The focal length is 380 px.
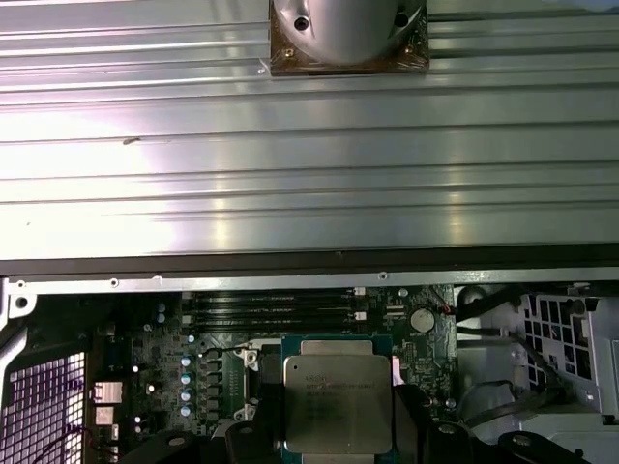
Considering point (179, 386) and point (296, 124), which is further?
point (296, 124)

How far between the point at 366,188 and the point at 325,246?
7.0 cm

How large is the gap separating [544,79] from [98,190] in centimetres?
46.3

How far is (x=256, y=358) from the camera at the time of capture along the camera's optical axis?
0.330m

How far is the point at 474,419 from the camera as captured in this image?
283mm

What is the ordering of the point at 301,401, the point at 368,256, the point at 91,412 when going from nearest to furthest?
the point at 301,401
the point at 368,256
the point at 91,412

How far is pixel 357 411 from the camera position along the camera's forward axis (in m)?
0.141

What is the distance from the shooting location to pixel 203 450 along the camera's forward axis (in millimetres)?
98

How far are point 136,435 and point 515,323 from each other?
34.9 cm

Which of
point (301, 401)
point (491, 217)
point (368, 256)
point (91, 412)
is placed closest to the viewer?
point (301, 401)

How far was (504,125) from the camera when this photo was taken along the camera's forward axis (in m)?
0.377

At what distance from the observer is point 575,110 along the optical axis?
0.375m

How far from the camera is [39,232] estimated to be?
38.1 centimetres

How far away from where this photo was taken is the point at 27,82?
0.397m

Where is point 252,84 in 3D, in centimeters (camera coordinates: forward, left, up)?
(39.3, 5.8, 15.7)

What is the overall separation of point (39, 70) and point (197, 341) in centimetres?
33.4

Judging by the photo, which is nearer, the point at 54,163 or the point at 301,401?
the point at 301,401

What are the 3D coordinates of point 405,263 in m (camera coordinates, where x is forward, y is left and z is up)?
(0.192, -0.048, -0.013)

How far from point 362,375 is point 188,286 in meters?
0.100

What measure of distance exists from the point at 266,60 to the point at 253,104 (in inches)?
1.99

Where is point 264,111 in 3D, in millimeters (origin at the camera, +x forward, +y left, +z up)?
(389, 46, 128)

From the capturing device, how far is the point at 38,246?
0.379m

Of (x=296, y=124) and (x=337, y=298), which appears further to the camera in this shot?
(x=296, y=124)
